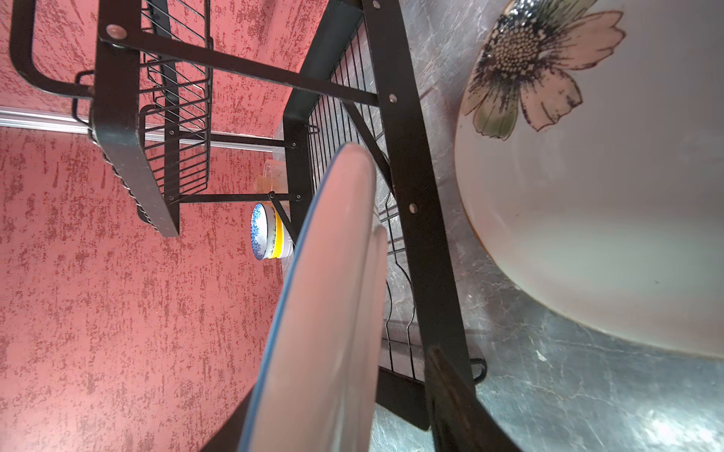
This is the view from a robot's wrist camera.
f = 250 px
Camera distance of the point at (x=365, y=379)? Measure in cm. I'd say 7.0cm.
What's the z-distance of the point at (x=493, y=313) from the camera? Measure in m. I'd say 0.210m.
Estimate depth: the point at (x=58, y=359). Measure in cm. 57.0cm, roughly.
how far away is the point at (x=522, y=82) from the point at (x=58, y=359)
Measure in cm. About 95.7cm apart.
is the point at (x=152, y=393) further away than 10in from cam Yep
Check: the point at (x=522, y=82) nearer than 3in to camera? Nope
